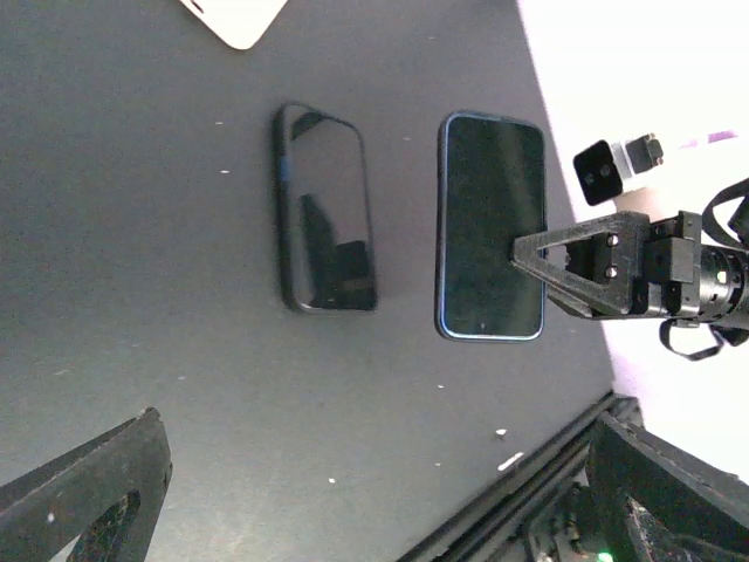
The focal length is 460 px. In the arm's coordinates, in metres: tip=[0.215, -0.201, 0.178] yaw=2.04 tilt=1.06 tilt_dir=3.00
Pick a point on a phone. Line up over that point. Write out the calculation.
Phone: at (493, 190)
Going straight down, the gripper lands at: (114, 445)
Offset right in the image ≈ 0.164 m
Offset up in the image ≈ 0.160 m
Image right, in the arm's axes = (cos(yaw), sin(yaw)) = (cos(2.04), sin(2.04)) = (-0.452, 0.892)
Image up, in the arm's axes = (-sin(yaw), cos(yaw)) = (-0.892, -0.452)
Move = offset right × image right + offset up × image up = 0.164 × (-0.452, 0.892) + 0.160 × (-0.892, -0.452) = (-0.217, 0.074) m
New position = tip + move = (0.215, -0.201) + (-0.217, 0.074) = (-0.002, -0.127) m
Length of the move = √((-0.217)² + 0.074²) = 0.229 m
Already lined up (within 0.02 m)? 0.229 ≥ 0.02, so no
